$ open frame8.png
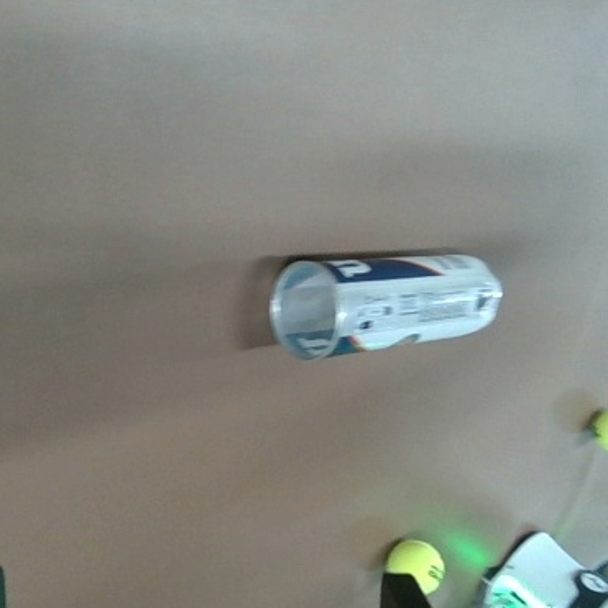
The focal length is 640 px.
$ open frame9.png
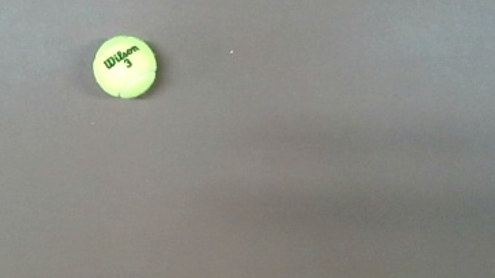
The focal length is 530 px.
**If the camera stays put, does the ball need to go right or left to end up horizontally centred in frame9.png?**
Right.

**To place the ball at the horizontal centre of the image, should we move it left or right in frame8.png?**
Left.

